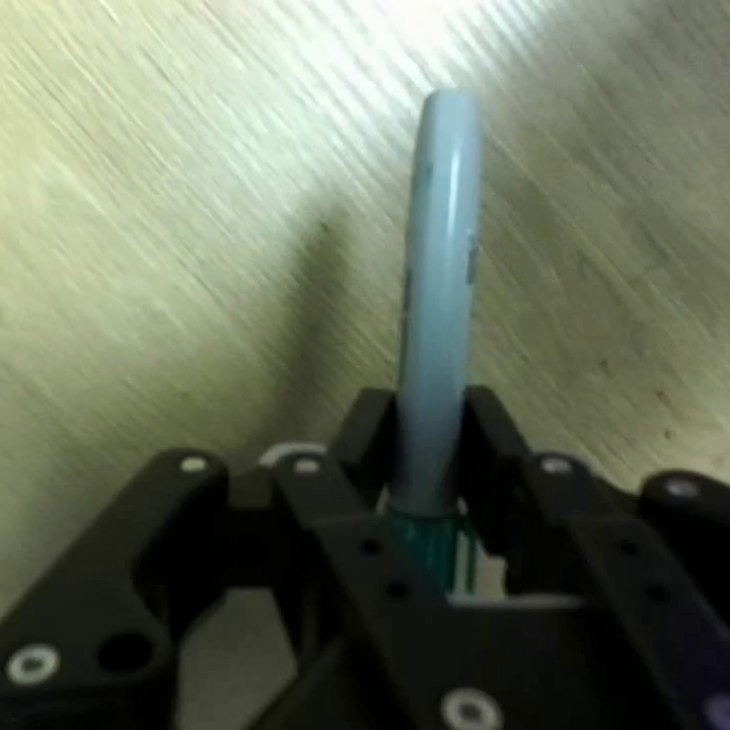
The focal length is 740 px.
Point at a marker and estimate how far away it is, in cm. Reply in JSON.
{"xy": [442, 253], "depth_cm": 14.9}
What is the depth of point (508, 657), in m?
0.086
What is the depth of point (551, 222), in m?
0.246
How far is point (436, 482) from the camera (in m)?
0.153
